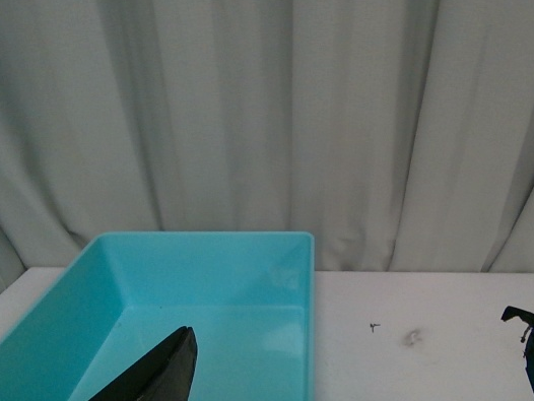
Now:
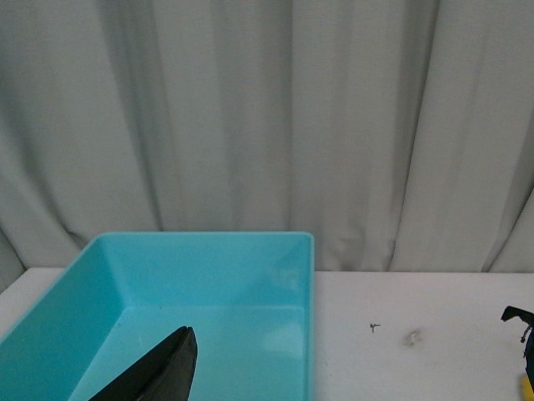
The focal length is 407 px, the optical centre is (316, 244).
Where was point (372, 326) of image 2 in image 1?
[371, 326]
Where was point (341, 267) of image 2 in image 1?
[341, 267]
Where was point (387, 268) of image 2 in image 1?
[387, 268]
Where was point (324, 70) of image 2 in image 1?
[324, 70]
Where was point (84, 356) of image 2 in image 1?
[85, 356]
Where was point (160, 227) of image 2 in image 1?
[161, 227]
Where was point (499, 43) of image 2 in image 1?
[499, 43]
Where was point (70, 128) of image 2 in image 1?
[71, 128]
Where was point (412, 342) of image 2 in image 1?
[412, 342]
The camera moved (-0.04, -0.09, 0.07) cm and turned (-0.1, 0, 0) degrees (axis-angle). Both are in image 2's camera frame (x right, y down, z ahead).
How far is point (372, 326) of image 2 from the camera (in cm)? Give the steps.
In image 1: (371, 326)
Lens distortion: small
Without the rotation = (371, 326) rotated by (0.1, 0, 0) degrees = (371, 325)
Shift in x = 371 - 372 = -1 px, too small to triangulate
Depth by eye ≈ 47.8 cm
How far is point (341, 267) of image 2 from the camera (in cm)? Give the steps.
In image 1: (341, 267)
Lens distortion: small
Without the rotation = (341, 267) rotated by (0.1, 0, 0) degrees = (341, 266)
Shift in y = 266 - 267 = -1 px, too small to triangulate
Depth by eye ≈ 56.4 cm
